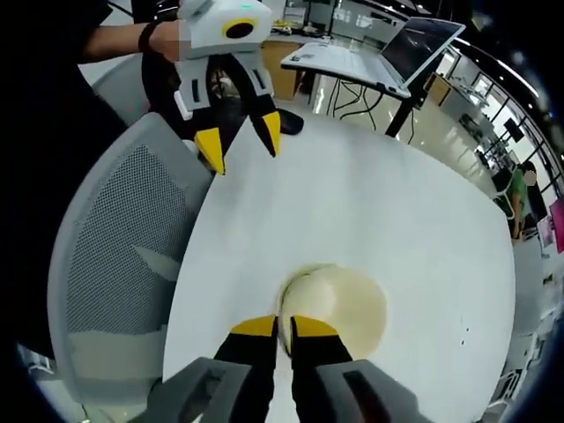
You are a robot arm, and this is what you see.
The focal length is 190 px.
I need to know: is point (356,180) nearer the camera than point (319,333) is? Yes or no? No
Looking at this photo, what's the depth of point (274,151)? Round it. Around 7 inches
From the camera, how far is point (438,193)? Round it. Around 13 inches
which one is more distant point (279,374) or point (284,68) Point (284,68)
